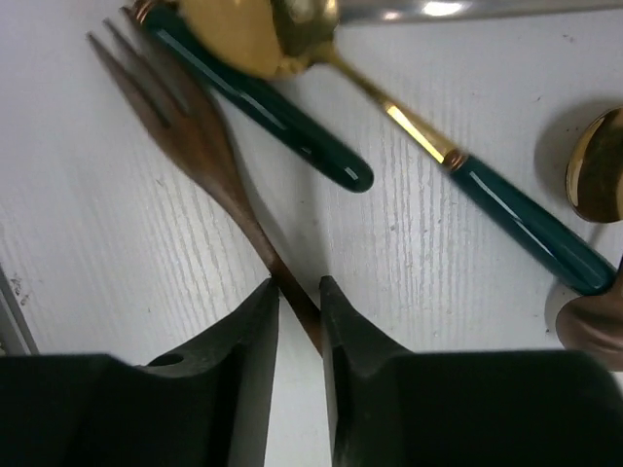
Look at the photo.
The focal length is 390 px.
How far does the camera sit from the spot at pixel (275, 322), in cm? 14.7 centimeters.
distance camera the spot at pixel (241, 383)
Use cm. 8.8 centimeters.
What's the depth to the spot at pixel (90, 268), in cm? 14.8 centimeters.
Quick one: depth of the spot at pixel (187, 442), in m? 0.059 meters.
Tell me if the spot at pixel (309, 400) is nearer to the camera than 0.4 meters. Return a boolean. True
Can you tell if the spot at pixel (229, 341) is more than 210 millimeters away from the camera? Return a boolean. False
